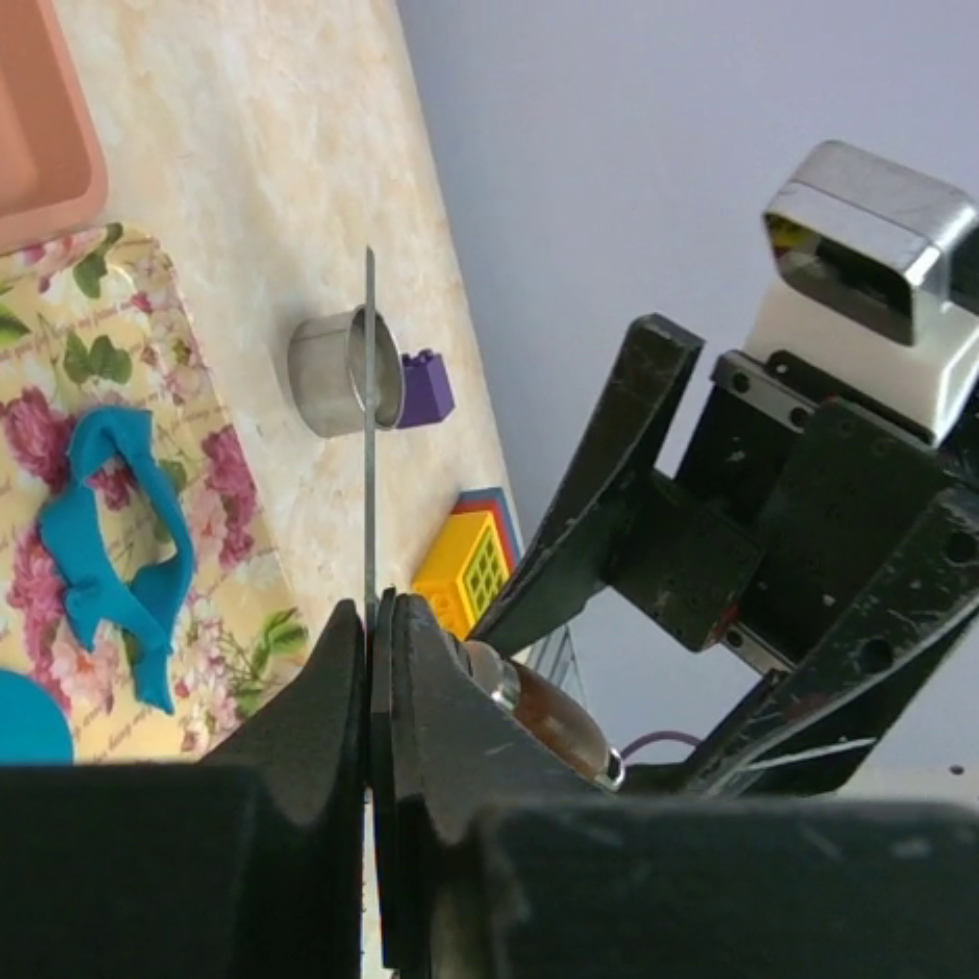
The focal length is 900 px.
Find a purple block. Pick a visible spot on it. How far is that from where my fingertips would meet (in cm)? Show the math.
Where the fingertips would meet: at (384, 618), depth ≈ 14.9 cm
Purple block: at (428, 405), depth ≈ 57.6 cm
Forward = object depth - fingertip depth = 57.6 - 14.9 = 42.7 cm
Right of the fingertips ≈ 2.7 cm
Down from the fingertips ≈ -8.0 cm
Total distance = √(forward² + right² + down²) = √(42.7² + 2.7² + (-8.0)²) = 43.5 cm
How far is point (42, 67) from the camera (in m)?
0.281
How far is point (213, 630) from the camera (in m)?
0.377
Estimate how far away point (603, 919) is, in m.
0.031
